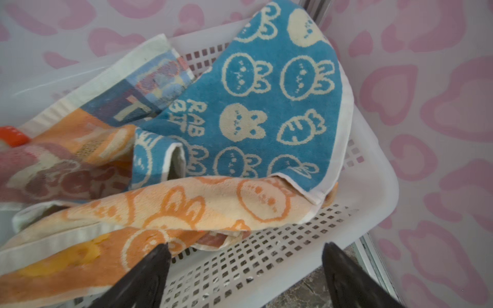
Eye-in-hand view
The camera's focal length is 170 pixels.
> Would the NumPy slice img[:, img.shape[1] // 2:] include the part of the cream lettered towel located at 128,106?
no
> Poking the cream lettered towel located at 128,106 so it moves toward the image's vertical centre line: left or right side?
left
